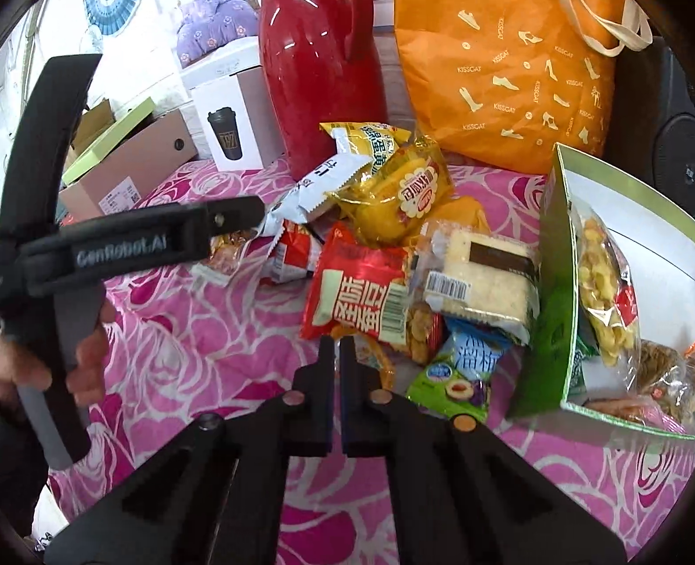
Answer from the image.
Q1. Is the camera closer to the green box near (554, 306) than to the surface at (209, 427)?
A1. no

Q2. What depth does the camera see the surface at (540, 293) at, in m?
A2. It's about 0.148 m away.

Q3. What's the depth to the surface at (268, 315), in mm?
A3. It's about 191 mm away.

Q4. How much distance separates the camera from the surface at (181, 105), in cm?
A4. The camera is 37.9 cm from the surface at (181, 105).

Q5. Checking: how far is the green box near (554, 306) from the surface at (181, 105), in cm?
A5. About 62.9 cm apart.

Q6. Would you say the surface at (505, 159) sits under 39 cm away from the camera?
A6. yes

